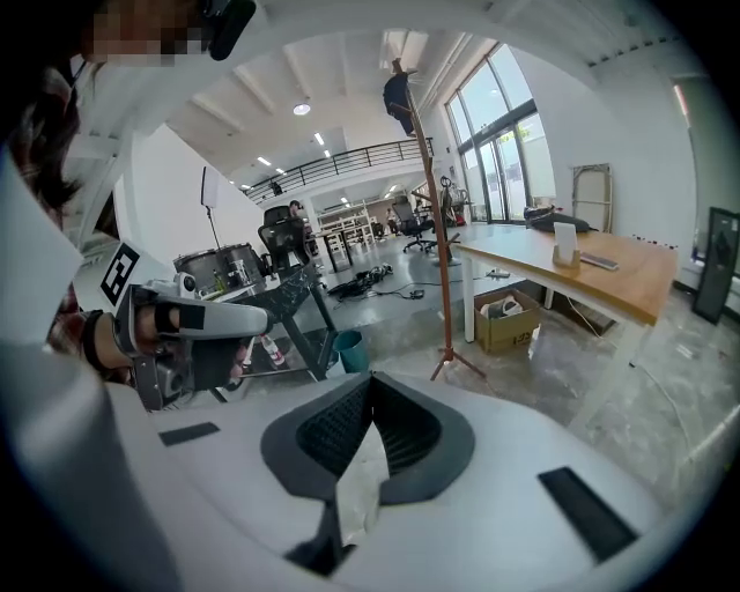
Estimate how far from the lens the spot at pixel column 439, row 190 is. Answer in a sentence. The spot at pixel column 439, row 190 sits 19.3 ft from the camera.
What distance is the spot at pixel column 408, row 145 from the camera at? Answer in a sentence. From the viewpoint of this photo, the spot at pixel column 408, row 145 is 17.4 ft away.
I want the one farther from the camera, the spot at pixel column 293, row 219 or the spot at pixel column 513, row 264. Answer in a sentence. Ranking the spot at pixel column 293, row 219 and the spot at pixel column 513, row 264 by depth, the farther comes out as the spot at pixel column 293, row 219.
